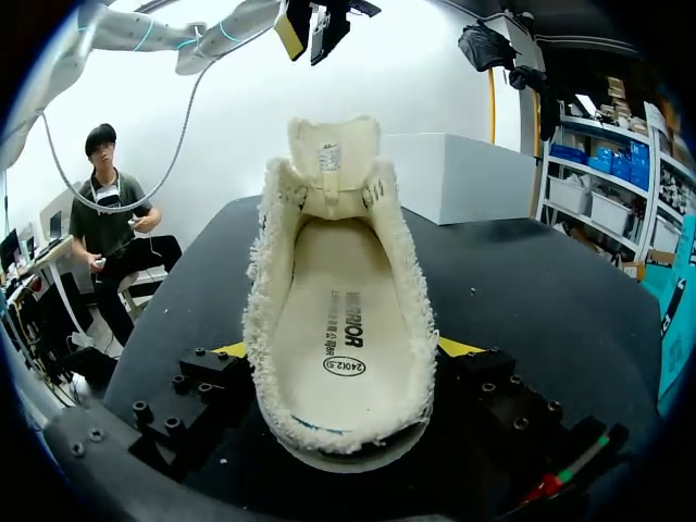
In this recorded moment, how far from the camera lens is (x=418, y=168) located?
0.355 metres

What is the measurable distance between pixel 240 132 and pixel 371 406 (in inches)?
62.01

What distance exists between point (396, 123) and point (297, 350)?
167.1cm

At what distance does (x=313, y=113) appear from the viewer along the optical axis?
125.3cm

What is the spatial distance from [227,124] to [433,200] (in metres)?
1.434

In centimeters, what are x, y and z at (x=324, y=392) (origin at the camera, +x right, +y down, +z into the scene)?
(-1.0, 5.0, 7.6)

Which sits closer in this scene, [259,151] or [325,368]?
[325,368]

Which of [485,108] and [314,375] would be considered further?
[485,108]

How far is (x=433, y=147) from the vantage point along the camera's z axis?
30.2 cm

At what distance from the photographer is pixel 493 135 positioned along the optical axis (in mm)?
1077

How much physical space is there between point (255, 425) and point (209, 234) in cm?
33.6

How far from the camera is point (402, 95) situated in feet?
4.262

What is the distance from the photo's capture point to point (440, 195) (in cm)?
31.5

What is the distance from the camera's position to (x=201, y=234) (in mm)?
333

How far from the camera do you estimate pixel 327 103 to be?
124.2cm

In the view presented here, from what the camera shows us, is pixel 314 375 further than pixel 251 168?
No

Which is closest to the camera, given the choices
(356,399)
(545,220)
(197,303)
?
(356,399)

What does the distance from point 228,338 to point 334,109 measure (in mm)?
1533

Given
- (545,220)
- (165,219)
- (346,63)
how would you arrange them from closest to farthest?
(346,63) < (165,219) < (545,220)

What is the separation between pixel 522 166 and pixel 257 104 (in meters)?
1.459

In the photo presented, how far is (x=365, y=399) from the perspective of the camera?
73mm

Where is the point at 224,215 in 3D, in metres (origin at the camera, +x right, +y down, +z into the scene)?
(-0.268, -0.092, 0.431)

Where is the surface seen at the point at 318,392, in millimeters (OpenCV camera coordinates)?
(-12, 50, 76)
